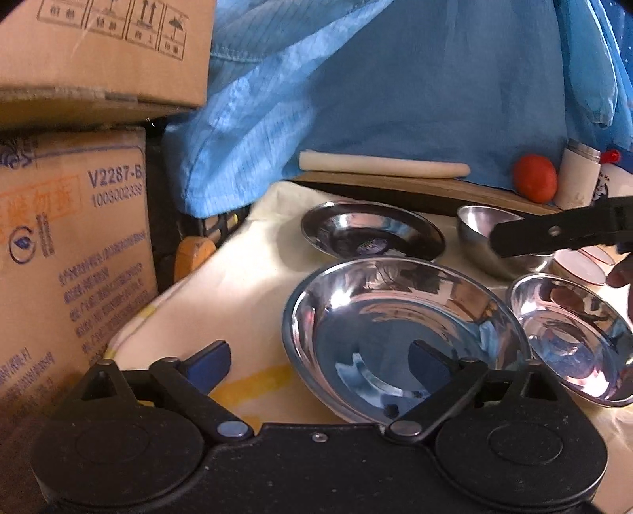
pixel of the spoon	can't see any spoon
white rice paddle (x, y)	not in frame
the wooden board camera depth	339mm
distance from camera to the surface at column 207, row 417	63mm
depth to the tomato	308mm
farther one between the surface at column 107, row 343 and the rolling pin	the rolling pin
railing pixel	not in view
